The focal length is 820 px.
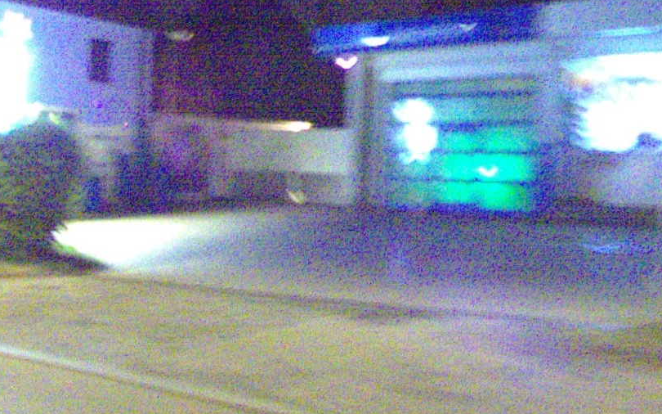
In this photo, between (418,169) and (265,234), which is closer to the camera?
(265,234)

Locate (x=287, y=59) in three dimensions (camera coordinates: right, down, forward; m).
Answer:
(-2.57, -8.27, 46.82)

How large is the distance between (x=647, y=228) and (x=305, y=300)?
803 cm

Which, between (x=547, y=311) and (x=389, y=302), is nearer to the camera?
(x=547, y=311)

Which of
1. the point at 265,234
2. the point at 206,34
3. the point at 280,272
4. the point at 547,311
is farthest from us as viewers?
the point at 206,34

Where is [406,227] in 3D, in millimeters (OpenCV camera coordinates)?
(1506, 384, 16951)

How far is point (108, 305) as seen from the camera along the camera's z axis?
32.3ft

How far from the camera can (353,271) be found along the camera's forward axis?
12.4 meters

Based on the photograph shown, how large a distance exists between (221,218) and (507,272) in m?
8.24

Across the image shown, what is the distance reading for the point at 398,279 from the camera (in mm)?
11762

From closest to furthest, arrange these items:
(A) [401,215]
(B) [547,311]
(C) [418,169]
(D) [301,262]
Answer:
(B) [547,311], (D) [301,262], (A) [401,215], (C) [418,169]

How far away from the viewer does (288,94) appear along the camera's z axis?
155 feet

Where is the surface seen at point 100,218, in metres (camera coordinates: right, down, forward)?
(-5.20, 0.27, 17.98)

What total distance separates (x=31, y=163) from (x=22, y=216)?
35.1 inches

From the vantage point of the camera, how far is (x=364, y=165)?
21.0 m

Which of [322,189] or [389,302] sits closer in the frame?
[389,302]

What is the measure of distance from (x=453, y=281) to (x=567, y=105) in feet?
26.5

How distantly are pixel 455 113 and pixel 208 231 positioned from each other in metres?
6.93

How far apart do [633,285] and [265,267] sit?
5.29 meters

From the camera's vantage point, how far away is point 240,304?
32.5ft

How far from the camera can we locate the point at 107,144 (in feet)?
62.0

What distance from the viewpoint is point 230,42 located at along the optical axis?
5251 cm

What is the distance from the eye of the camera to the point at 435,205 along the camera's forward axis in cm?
2015
